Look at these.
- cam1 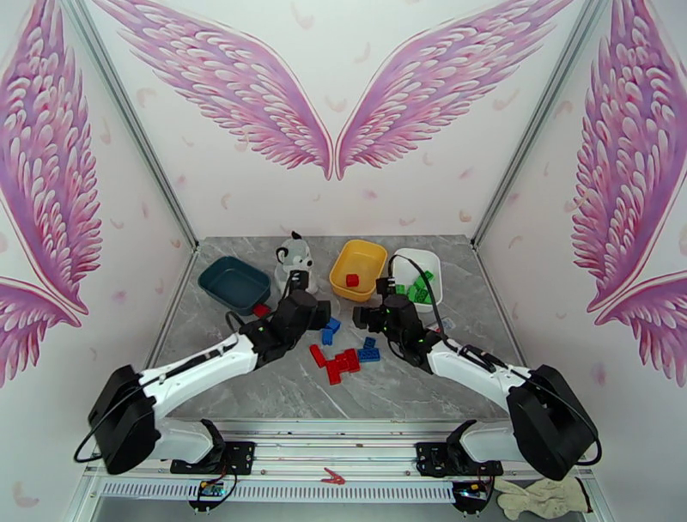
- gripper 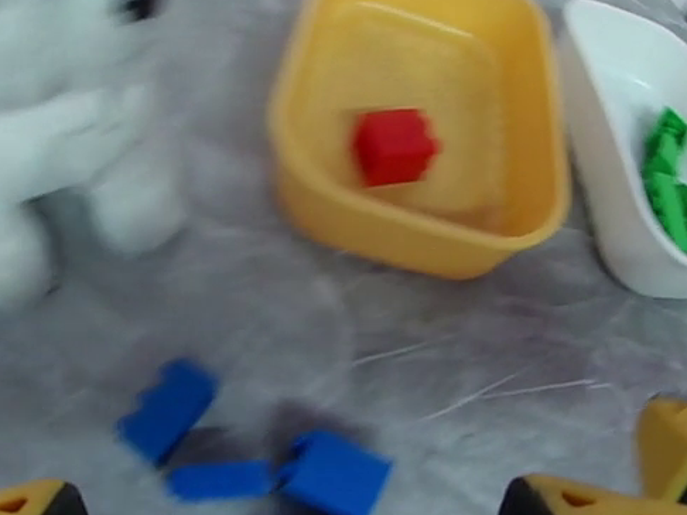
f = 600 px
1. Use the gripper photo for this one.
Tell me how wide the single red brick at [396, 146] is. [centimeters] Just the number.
5
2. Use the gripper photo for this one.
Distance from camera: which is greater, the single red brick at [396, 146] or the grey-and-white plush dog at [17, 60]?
single red brick
